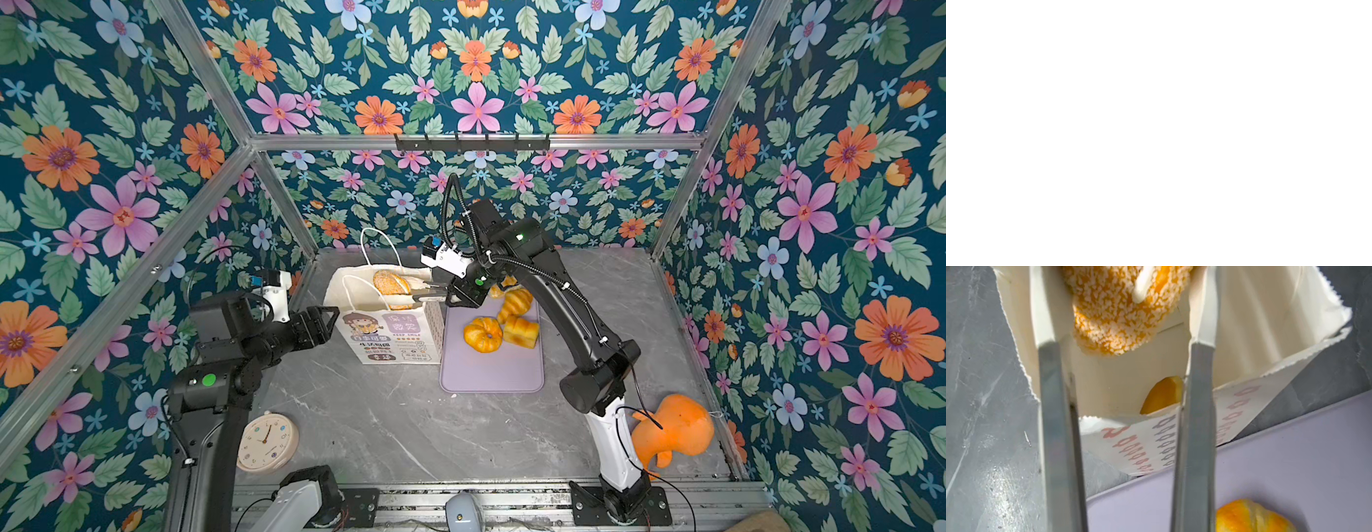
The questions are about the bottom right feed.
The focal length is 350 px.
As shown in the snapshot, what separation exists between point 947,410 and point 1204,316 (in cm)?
40.5

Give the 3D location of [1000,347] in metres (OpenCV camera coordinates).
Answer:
(-0.201, -0.061, 0.427)

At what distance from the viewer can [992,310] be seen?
440 millimetres

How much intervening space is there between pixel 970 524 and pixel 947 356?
0.659ft

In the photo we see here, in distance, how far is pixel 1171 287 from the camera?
13.2 centimetres

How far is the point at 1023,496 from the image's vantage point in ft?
1.25

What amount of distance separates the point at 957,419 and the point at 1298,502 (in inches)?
15.84

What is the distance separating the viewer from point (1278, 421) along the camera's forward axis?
1.308 ft

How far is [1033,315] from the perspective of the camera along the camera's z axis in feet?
0.35

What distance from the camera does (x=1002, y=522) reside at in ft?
1.23

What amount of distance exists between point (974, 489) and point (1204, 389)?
37.9 cm

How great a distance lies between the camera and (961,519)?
37.5 centimetres

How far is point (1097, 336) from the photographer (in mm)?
142

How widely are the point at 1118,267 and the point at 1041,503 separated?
0.32m

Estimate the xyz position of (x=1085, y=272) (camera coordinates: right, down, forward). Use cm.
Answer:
(-2.8, -4.4, 13.3)

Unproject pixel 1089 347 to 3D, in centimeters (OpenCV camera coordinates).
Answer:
(-2.9, -2.0, 14.6)

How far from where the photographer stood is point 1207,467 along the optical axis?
88 mm
